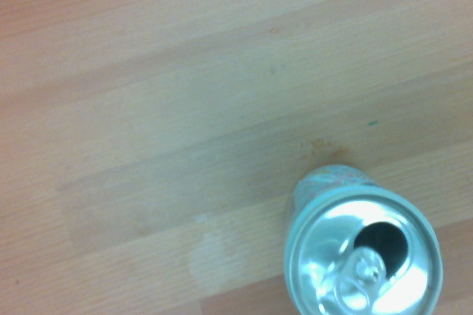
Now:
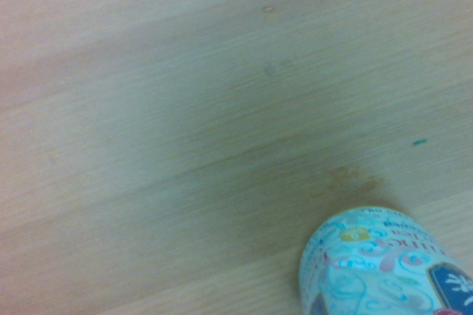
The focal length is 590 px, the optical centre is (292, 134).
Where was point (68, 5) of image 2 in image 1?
[147, 27]
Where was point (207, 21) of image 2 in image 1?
[233, 40]
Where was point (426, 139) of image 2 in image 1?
[377, 121]
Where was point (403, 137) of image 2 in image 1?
[361, 119]
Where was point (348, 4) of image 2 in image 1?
[325, 30]
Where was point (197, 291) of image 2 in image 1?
[219, 221]
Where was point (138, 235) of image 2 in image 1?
[182, 180]
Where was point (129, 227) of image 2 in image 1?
[176, 174]
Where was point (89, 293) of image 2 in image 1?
[147, 218]
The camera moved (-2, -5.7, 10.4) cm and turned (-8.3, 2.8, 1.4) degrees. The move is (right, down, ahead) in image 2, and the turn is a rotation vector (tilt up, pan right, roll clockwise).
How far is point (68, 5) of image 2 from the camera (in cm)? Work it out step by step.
Same point in image 1: (147, 27)
Lens distortion: small
With the camera's turn undone = (147, 27) rotated by (8.3, -2.8, -1.4) degrees = (106, -62)
Disparity in y = -62 - 5 = -67 px
Pixels from centre = -62 - 134 = -196 px
Depth = (focal length * move down - pixels from centre * move ahead) / disparity = (590 * (-5.7) - (-196) * 10.4) / (-67) = (-3363 - (-2038.4)) / (-67) = -1324.6 / (-67) = 19.8 cm
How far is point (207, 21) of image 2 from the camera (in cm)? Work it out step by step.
Same point in image 1: (233, 40)
Lens distortion: small
With the camera's turn undone = (233, 40) rotated by (8.3, -2.8, -1.4) degrees = (198, -49)
Disparity in y = -49 - 21 = -70 px
Pixels from centre = -49 - 134 = -183 px
Depth = (focal length * move down - pixels from centre * move ahead) / disparity = (590 * (-5.7) - (-183) * 10.4) / (-70) = (-3363 - (-1903.2)) / (-70) = -1459.8 / (-70) = 20.9 cm
